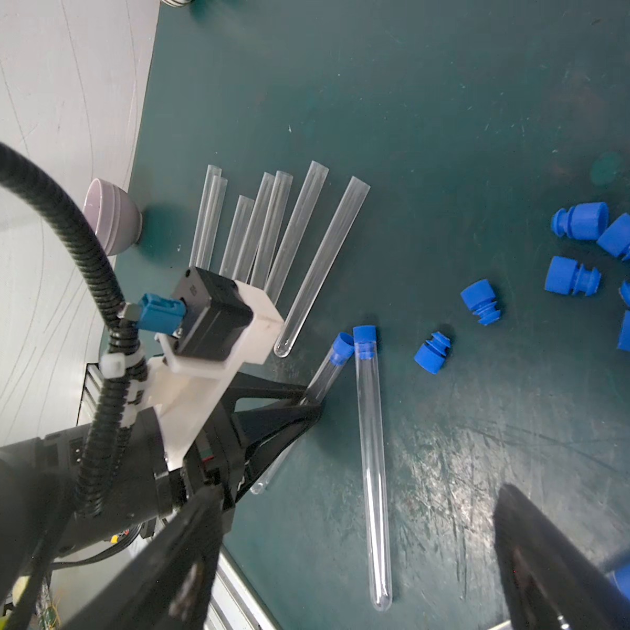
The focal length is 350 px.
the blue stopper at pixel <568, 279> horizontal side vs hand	right
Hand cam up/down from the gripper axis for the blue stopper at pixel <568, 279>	up
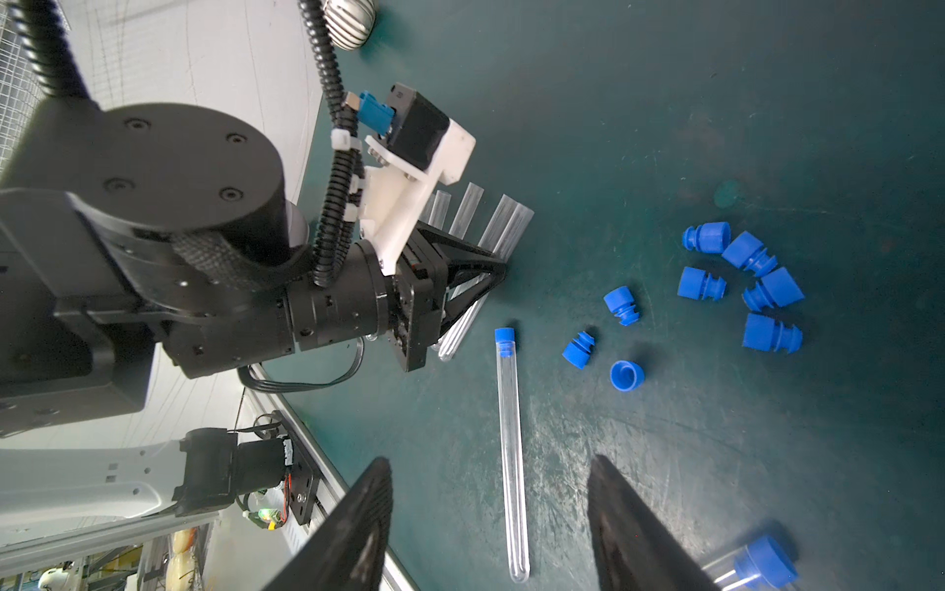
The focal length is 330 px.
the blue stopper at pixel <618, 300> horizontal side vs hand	right
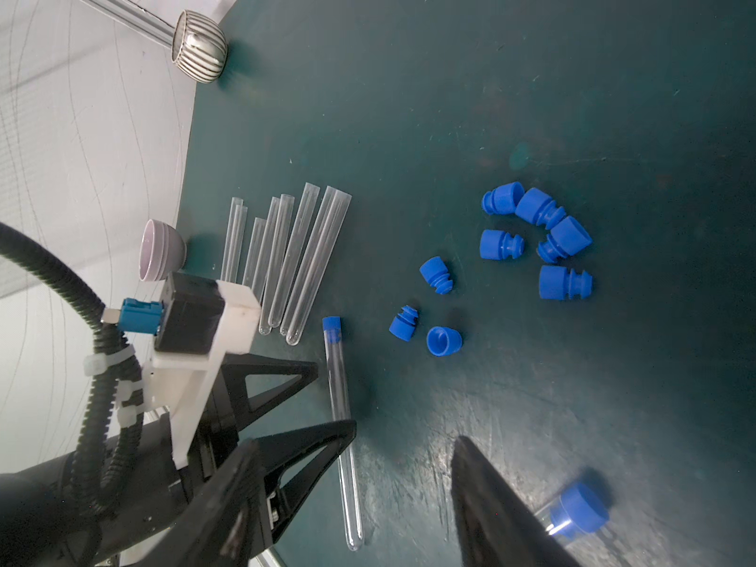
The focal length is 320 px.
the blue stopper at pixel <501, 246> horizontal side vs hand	right
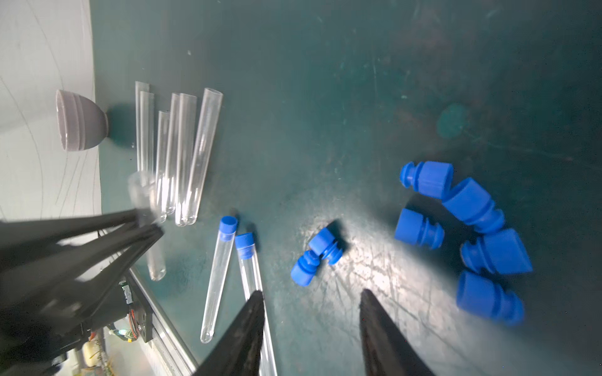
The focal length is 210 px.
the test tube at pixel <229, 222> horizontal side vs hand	left
